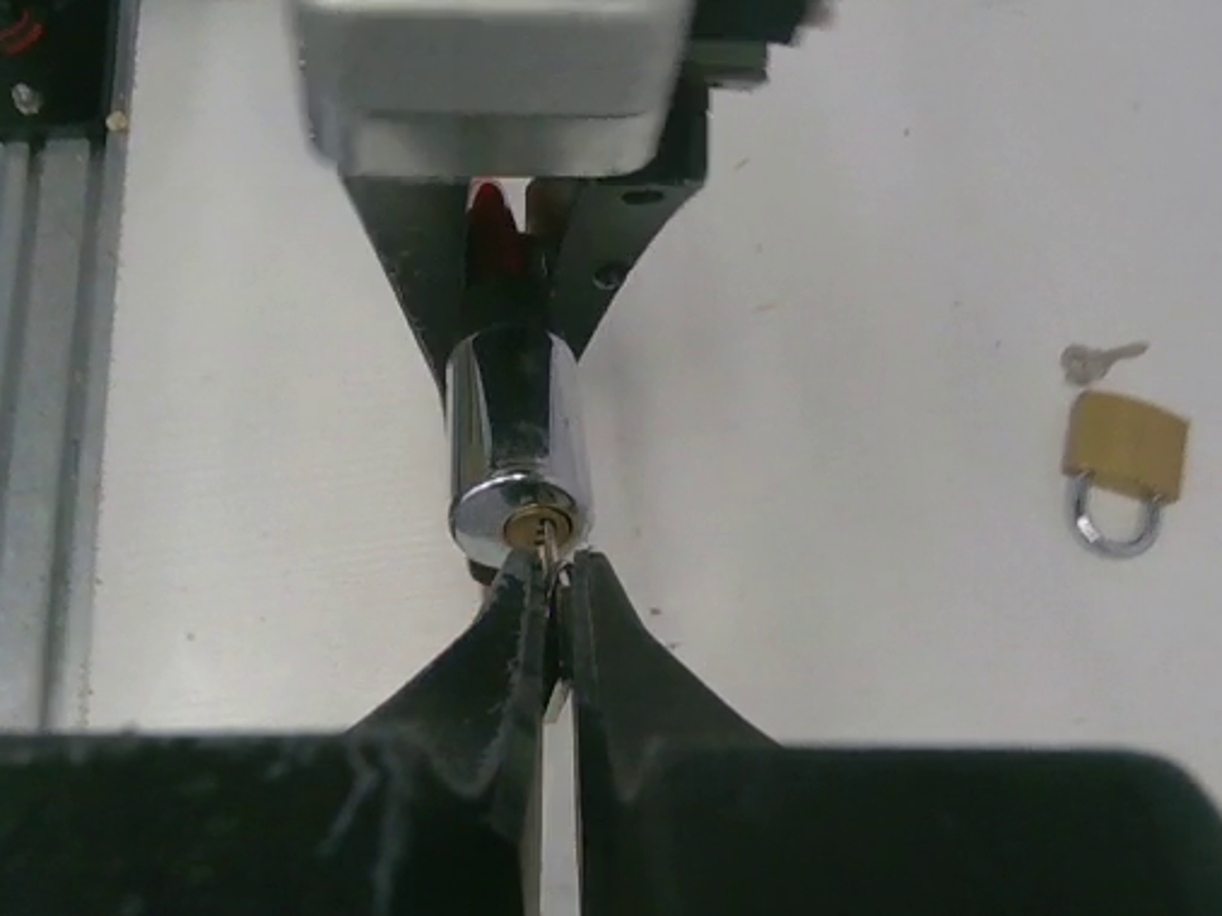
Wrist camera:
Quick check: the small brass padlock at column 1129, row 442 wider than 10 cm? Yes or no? no
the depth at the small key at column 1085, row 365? 43.8 cm
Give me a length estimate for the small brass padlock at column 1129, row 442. 7.1 cm
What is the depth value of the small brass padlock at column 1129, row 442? 40.9 cm
